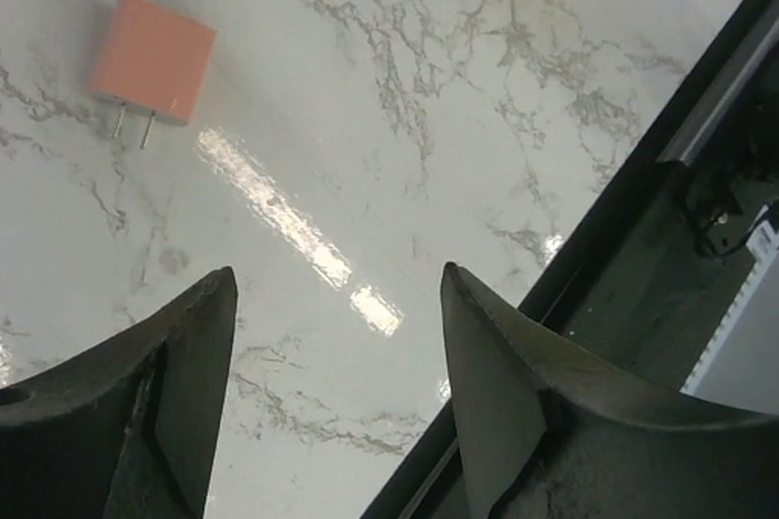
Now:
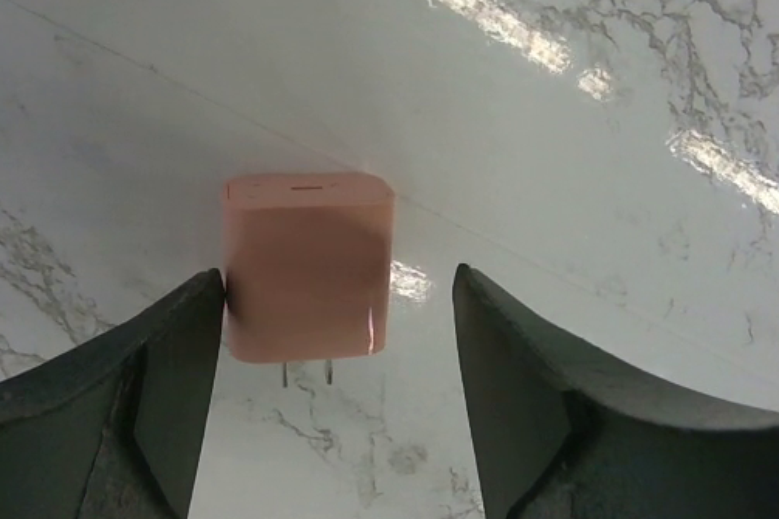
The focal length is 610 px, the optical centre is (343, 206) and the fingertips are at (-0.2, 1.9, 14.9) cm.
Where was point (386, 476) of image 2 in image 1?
[154, 270]
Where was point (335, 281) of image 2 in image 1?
[173, 63]
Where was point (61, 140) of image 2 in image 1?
out of view
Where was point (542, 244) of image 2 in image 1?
[295, 133]
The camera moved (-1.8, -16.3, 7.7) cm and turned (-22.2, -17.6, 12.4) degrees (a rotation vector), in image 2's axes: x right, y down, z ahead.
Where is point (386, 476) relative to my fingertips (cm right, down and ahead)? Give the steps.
In image 1: (154, 270)
Lens distortion: small
Without the rotation = (154, 270) rotated by (22.2, 17.6, -12.4) degrees = (337, 50)
Shift in y = 50 - 476 = -426 px
Pixels from centre = 50 - 206 = -156 px
Depth = (focal length × move down - pixels from centre × move ahead) / shift = (610 × (-16.3) - (-156) × 7.7) / (-426) = (-9943 - (-1201.2)) / (-426) = -8741.8 / (-426) = 20.5 cm
Right of the camera = (x - centre x) × depth / focal length = (386 - 343) × 20.5 / 610 = 1.4 cm
Down from the camera = (y - centre y) × depth / focal length = (476 - 206) × 20.5 / 610 = 9.1 cm
From the fingertips = (right, down, depth) - fingertips = (1.4, 9.1, 20.5) - (-0.2, 1.9, 14.9) = (1.6, 7.2, 5.6) cm
Is that point where the fingertips would close? no
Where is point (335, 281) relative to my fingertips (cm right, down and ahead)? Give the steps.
In image 1: (173, 63)
Lens distortion: small
Without the rotation = (173, 63) rotated by (22.2, 17.6, -12.4) degrees = (295, -184)
Shift in y = -184 - 281 = -465 px
Pixels from centre = -184 - 206 = -390 px
Depth = (focal length × move down - pixels from centre × move ahead) / shift = (610 × (-16.3) - (-390) × 7.7) / (-465) = (-9943 - (-3003)) / (-465) = -6940 / (-465) = 14.9 cm
Right of the camera = (x - centre x) × depth / focal length = (335 - 343) × 14.9 / 610 = -0.2 cm
Down from the camera = (y - centre y) × depth / focal length = (281 - 206) × 14.9 / 610 = 1.8 cm
From the fingertips = (right, down, depth) - fingertips = (-0.2, 1.8, 14.9) - (-0.2, 1.9, 14.9) = (0.0, -0.1, 0.0) cm
Is that point where the fingertips would close? yes
